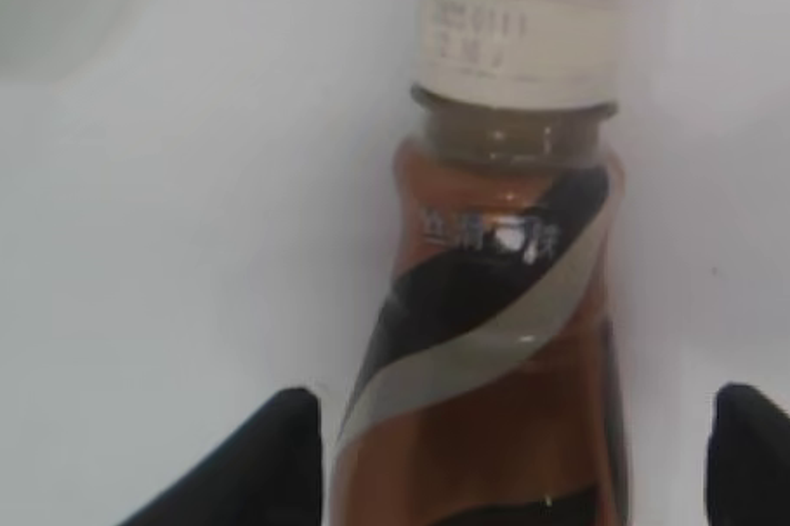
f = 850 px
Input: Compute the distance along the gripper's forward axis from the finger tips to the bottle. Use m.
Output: Approximately 0.010 metres.
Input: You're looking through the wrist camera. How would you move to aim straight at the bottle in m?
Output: 0.005 metres left and 0.014 metres down.
